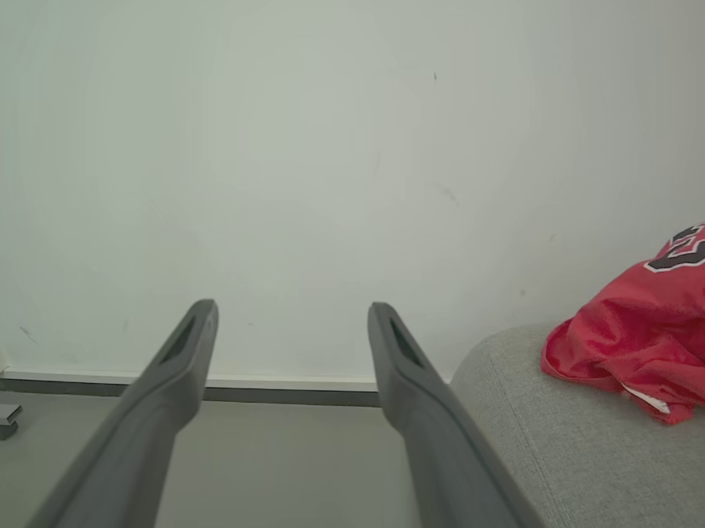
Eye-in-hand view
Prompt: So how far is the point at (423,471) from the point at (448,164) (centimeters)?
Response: ~54.3 cm.

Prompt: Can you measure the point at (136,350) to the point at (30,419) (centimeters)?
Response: ~27.9 cm.

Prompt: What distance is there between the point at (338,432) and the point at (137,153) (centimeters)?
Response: ~58.4 cm.

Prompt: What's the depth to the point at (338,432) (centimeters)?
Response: ~67.5 cm.

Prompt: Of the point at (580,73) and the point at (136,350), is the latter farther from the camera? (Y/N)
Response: Y.

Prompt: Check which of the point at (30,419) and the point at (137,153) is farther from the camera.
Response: The point at (30,419).

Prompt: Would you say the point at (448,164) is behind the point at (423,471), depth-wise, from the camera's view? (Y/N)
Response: Y.

